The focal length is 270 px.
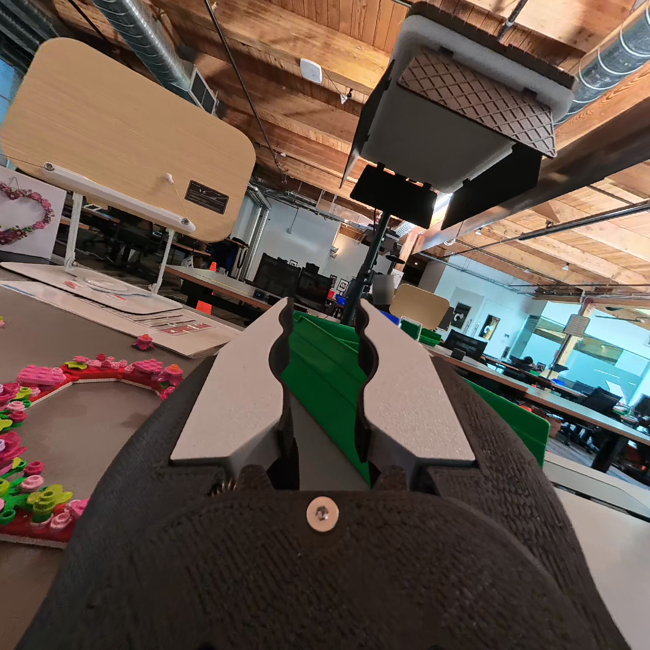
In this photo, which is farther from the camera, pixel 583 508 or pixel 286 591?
pixel 583 508

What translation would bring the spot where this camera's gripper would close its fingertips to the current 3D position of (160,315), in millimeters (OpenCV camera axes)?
(-289, -3, 326)

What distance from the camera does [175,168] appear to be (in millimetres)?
495

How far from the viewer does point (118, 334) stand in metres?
0.348

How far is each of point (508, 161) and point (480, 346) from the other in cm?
325.1

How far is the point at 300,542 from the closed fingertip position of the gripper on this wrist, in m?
0.118

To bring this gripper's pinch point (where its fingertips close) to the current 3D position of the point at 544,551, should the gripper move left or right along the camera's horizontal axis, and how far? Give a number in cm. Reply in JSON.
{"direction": "right", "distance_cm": 3.9}

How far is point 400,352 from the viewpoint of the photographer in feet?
0.315

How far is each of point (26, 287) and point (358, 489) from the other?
505 millimetres

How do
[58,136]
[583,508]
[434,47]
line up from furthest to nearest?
[58,136] > [583,508] > [434,47]

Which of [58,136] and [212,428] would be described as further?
[58,136]

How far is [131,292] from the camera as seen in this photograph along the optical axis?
520mm

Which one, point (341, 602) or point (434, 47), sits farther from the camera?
point (434, 47)

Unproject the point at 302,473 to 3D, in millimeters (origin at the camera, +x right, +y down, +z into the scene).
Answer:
(-19, 127, 233)

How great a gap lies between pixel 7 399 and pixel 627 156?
3002mm

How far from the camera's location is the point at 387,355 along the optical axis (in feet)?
0.310

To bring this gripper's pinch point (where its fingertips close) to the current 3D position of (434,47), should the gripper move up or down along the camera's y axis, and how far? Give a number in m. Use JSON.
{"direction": "up", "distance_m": 0.277}

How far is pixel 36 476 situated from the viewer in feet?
0.441

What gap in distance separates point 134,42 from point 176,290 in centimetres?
279.6

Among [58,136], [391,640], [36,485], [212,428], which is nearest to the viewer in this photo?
[391,640]

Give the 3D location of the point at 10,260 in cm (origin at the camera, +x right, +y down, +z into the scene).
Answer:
(-53.2, -11.0, 46.2)

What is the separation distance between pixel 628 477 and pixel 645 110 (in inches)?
170.49

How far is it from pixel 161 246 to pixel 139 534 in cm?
467.1

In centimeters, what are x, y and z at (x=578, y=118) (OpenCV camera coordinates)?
(203.7, -166.2, 219.2)

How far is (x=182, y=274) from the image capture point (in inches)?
64.97

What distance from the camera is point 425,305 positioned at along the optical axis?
1785mm

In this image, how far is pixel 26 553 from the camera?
0.391 feet
